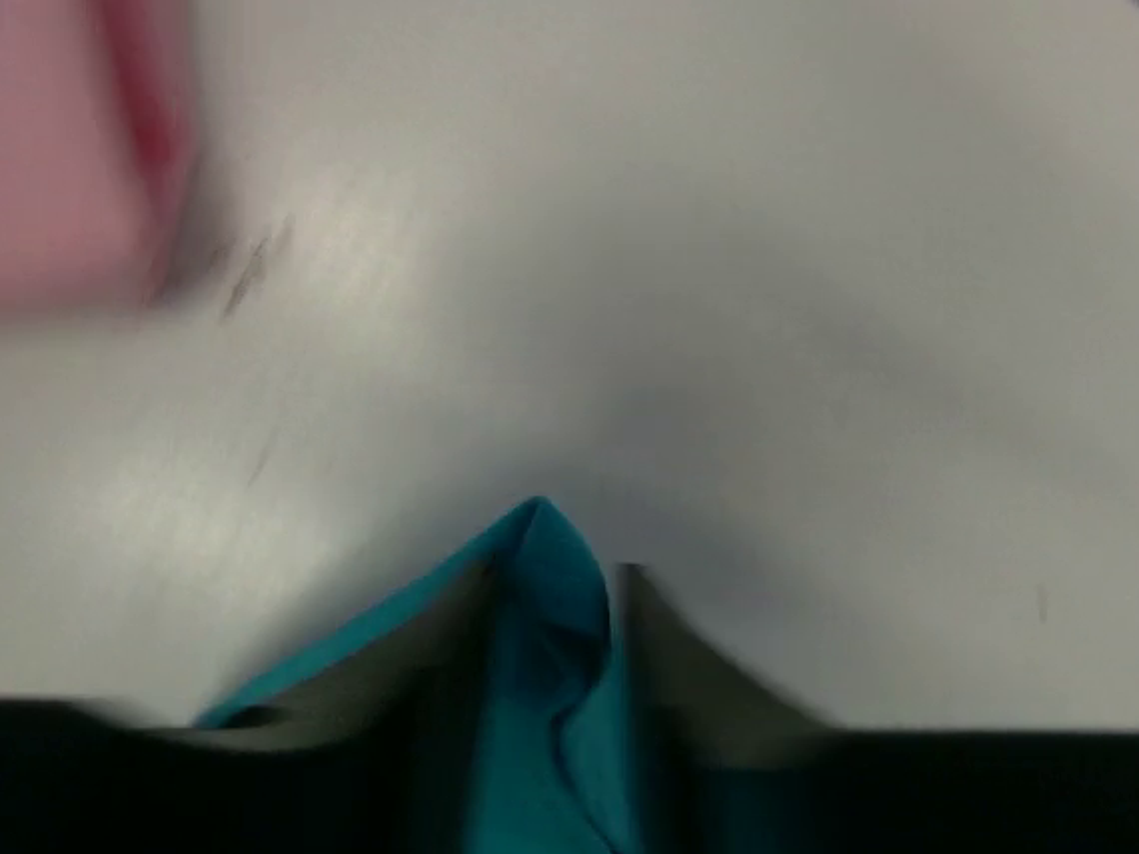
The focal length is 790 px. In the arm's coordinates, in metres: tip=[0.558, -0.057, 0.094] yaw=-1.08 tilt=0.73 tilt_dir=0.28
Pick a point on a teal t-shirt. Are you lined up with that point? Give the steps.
Teal t-shirt: at (542, 759)
Spot straight below the gripper: (534, 530)
Error right in the picture ≈ 0.001 m
Error up in the picture ≈ -0.056 m
Picture right, in the arm's axes = (cos(yaw), sin(yaw)) = (cos(-1.08), sin(-1.08)) = (0.471, -0.882)
Picture up, in the arm's axes = (-sin(yaw), cos(yaw)) = (0.882, 0.471)
Move = error right × picture right + error up × picture up = 0.001 × (0.471, -0.882) + (-0.056) × (0.882, 0.471) = (-0.049, -0.027) m
Target = tip + move = (0.558, -0.057) + (-0.049, -0.027) = (0.509, -0.084) m
Distance to move = √((-0.049)² + (-0.027)²) = 0.056 m
Lined up (within 0.02 m)? 0.056 ≥ 0.02, so no
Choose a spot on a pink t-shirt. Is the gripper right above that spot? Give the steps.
Pink t-shirt: at (42, 161)
Spot straight below the gripper: (534, 530)
Error right in the picture ≈ -0.090 m
Error up in the picture ≈ 0.074 m
Picture right, in the arm's axes = (cos(yaw), sin(yaw)) = (cos(-1.08), sin(-1.08)) = (0.471, -0.882)
Picture up, in the arm's axes = (-sin(yaw), cos(yaw)) = (0.882, 0.471)
Move = error right × picture right + error up × picture up = -0.090 × (0.471, -0.882) + 0.074 × (0.882, 0.471) = (0.023, 0.114) m
Target = tip + move = (0.558, -0.057) + (0.023, 0.114) = (0.581, 0.057) m
Distance to move = √(0.023² + 0.114²) = 0.116 m
Lined up (within 0.02 m)? 0.116 ≥ 0.02, so no
